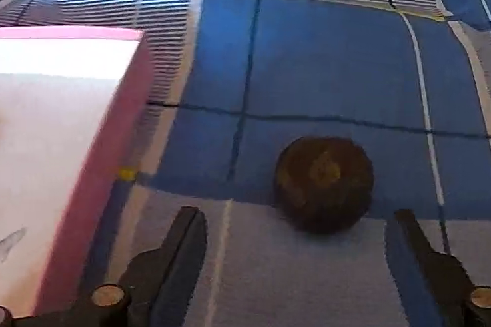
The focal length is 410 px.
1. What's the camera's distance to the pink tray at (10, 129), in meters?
About 0.173 meters from the camera.
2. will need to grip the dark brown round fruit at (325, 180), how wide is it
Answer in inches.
Maybe 1.5 inches.
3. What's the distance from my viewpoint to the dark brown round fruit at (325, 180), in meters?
It's roughly 0.154 meters from the lens.
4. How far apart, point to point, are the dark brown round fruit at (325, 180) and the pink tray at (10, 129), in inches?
Around 6.3 inches, point to point.
